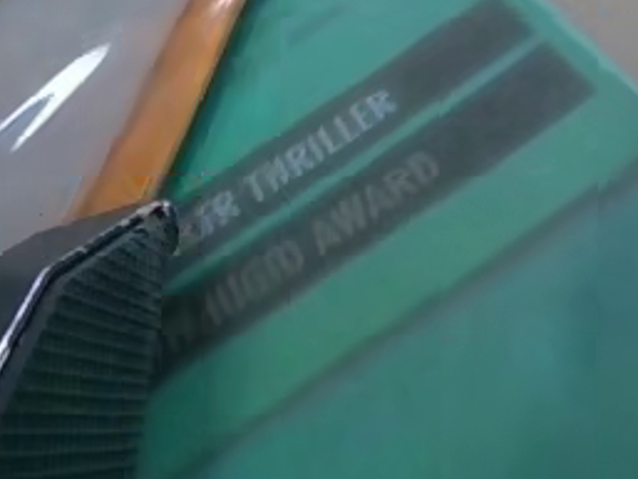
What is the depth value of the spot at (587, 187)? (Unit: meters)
0.092 meters
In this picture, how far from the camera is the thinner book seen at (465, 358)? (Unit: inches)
3.5 inches
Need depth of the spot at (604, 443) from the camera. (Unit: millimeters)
78 millimeters
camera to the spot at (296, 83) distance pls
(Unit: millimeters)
121 millimeters
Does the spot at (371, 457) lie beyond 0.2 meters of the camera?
no
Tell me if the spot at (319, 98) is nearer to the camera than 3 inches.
no
